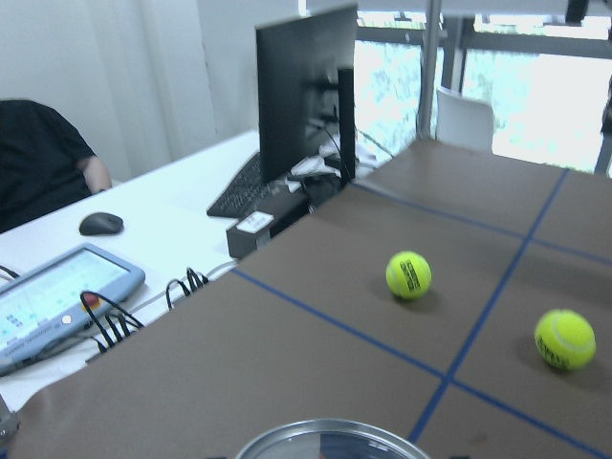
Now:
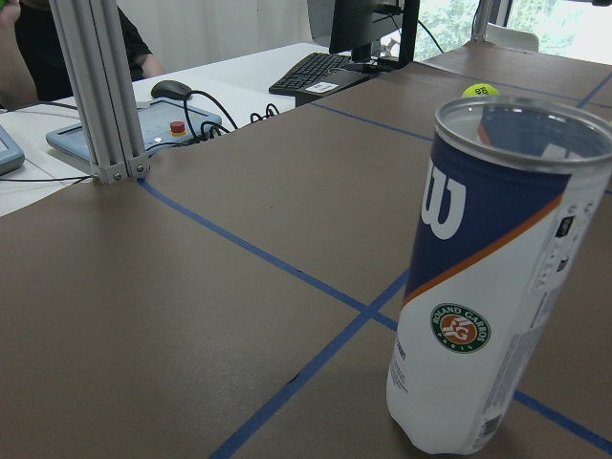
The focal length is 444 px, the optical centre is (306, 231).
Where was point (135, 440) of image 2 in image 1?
out of view
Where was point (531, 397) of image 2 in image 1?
out of view
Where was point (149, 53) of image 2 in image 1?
[92, 154]
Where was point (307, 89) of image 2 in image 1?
[239, 226]
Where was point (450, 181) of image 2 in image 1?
out of view
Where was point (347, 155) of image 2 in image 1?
[257, 371]
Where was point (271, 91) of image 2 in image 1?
[209, 214]
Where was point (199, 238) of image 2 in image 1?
out of view
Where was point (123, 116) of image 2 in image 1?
out of view
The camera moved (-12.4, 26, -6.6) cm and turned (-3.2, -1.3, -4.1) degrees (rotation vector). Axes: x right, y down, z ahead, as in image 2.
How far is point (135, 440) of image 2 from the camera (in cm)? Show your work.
Same point in image 1: out of view, so can't triangulate
Estimated depth ~ 29.0 cm
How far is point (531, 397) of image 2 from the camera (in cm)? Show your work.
Same point in image 1: out of view, so can't triangulate
Estimated depth ~ 32.2 cm
